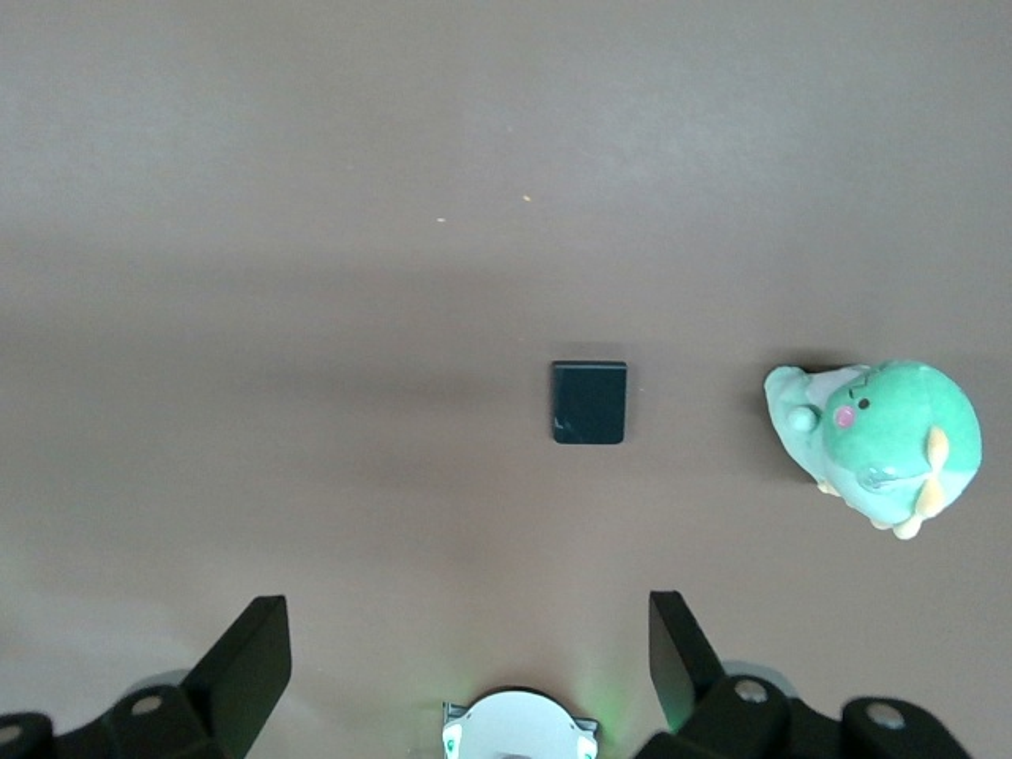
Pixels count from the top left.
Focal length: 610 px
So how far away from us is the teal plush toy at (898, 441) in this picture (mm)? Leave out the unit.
425

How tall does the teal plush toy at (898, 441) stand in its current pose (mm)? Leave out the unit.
177

